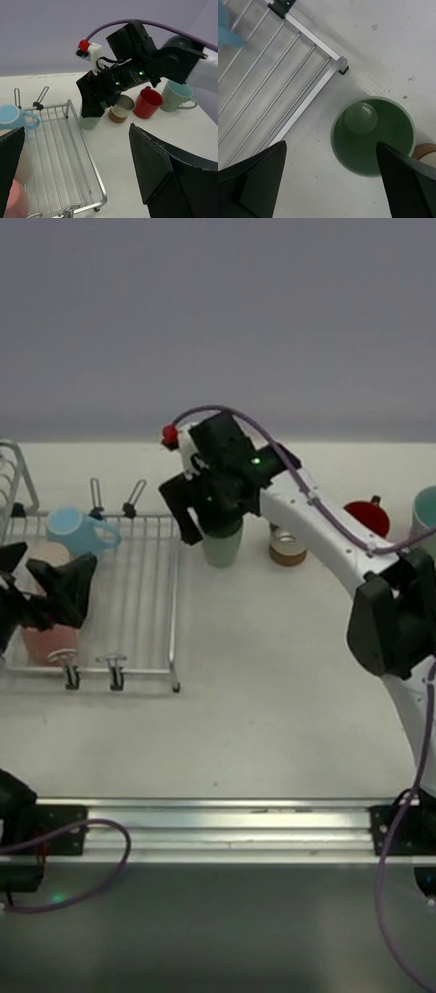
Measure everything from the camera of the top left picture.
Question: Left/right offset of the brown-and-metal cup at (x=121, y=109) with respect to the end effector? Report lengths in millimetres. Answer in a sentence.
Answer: The arm's lateral step to align the jaws with the brown-and-metal cup at (x=121, y=109) is 125 millimetres to the right.

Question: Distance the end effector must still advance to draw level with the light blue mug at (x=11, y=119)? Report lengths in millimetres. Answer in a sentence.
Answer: Moving straight along its axis, the tool tip reaches the level of the light blue mug at (x=11, y=119) after 162 millimetres.

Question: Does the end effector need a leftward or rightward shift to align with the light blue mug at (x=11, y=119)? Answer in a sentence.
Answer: For alignment with the light blue mug at (x=11, y=119), the direction of travel is left.

